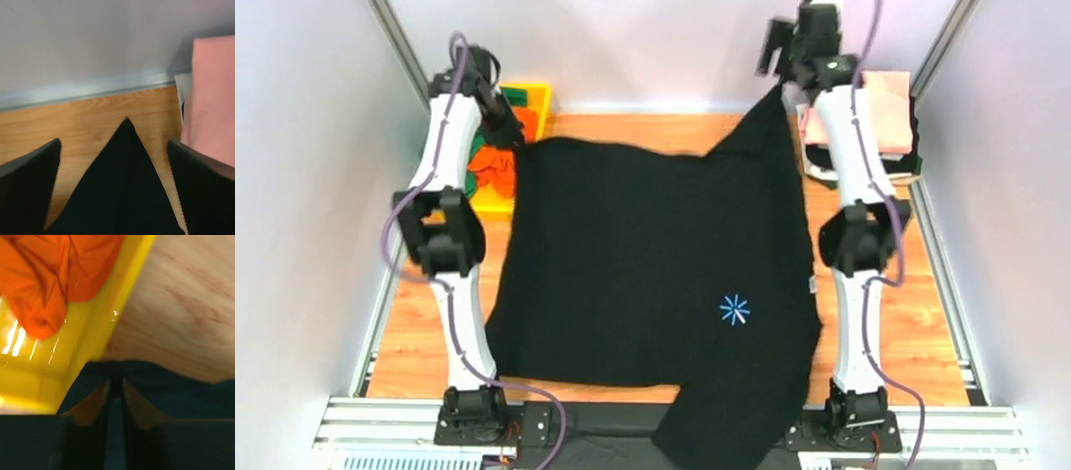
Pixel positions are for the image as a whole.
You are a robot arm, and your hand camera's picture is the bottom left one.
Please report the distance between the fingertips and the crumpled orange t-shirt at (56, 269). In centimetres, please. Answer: Close to 14.0 centimetres.
